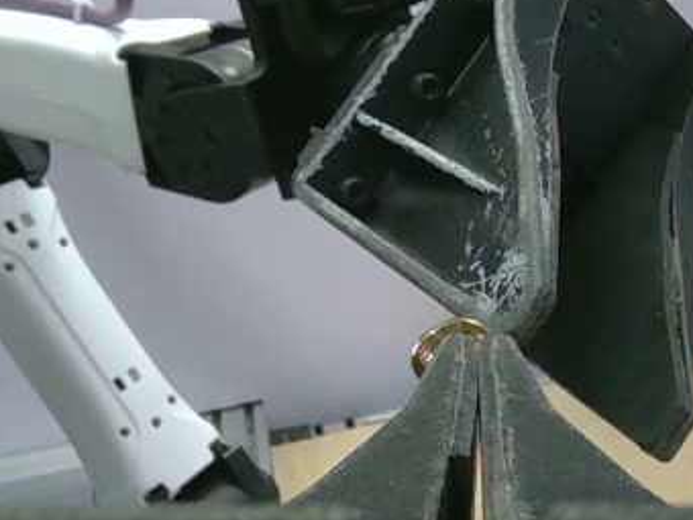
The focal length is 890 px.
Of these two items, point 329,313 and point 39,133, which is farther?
point 329,313

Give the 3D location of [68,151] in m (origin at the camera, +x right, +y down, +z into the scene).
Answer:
(-0.217, -0.086, 0.746)

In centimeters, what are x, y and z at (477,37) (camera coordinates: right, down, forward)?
(3.2, -5.3, 20.8)

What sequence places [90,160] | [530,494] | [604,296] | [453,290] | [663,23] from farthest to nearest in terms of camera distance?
[90,160]
[663,23]
[604,296]
[453,290]
[530,494]

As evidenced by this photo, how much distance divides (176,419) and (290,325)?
31.1 centimetres

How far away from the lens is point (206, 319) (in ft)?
2.70

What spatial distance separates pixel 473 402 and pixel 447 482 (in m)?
0.03

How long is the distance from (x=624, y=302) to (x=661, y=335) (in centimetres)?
1.6

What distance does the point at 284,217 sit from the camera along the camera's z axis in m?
0.79

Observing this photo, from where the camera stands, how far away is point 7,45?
0.41 metres

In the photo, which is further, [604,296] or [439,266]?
[604,296]

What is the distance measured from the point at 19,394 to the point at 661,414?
0.75 metres

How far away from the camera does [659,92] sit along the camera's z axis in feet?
0.75

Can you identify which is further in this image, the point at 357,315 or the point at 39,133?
the point at 357,315

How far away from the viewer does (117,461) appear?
1.680 feet

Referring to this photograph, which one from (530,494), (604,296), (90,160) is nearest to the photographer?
(530,494)

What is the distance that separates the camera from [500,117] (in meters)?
0.19

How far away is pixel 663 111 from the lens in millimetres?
223

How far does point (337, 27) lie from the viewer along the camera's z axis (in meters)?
0.29

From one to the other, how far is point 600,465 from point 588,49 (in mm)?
161

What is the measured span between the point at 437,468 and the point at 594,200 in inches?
5.96

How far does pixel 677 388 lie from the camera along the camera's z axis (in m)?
0.17

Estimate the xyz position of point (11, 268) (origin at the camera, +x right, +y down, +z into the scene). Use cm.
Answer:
(-17.6, 0.4, 50.6)
